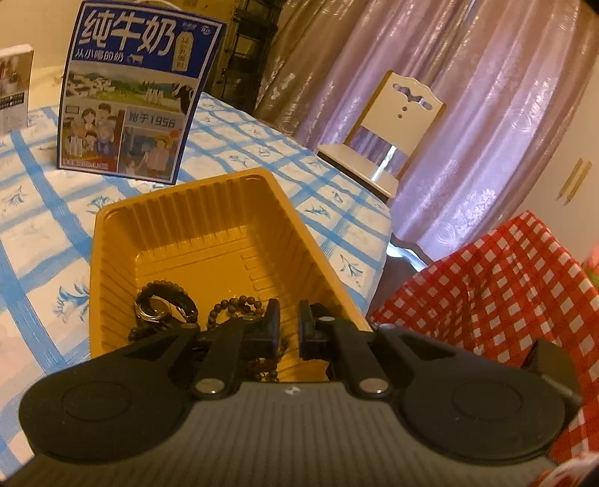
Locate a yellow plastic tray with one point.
[180, 194]
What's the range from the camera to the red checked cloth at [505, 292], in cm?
50.5
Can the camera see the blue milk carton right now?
Yes.
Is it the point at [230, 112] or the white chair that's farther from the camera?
white chair
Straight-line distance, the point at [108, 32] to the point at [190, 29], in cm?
12.0
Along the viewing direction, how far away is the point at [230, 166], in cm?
56.6
